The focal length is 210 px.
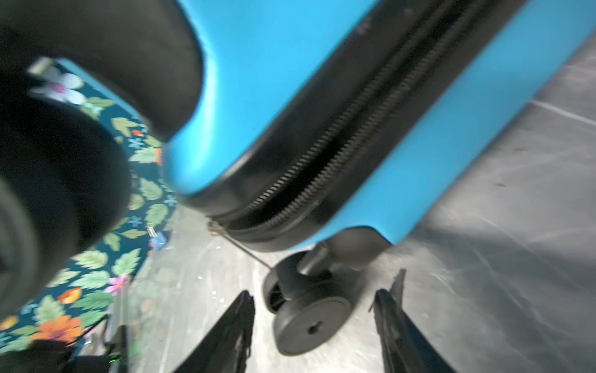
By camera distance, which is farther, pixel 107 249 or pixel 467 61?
pixel 107 249

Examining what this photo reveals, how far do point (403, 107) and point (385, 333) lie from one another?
0.080m

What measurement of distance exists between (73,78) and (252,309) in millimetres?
774

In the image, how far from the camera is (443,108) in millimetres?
84

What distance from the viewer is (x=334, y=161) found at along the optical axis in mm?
72

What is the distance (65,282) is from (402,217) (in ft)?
2.769

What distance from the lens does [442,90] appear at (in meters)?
0.074

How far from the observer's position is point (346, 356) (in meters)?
0.152

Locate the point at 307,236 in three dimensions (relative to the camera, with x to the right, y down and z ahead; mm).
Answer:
(-2, 22, 87)

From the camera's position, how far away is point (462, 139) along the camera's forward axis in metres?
0.100

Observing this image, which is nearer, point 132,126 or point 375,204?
point 375,204

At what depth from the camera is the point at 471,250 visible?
0.437 ft

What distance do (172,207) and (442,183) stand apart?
2.574ft

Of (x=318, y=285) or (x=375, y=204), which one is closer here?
(x=375, y=204)

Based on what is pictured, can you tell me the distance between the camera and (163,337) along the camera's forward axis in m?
0.332

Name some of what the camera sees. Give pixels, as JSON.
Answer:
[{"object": "black zipper", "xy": [322, 162]}]

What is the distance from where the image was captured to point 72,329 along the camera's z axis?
1.821ft

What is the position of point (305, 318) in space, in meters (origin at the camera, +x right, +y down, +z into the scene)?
(-0.004, 0.079, 0.127)
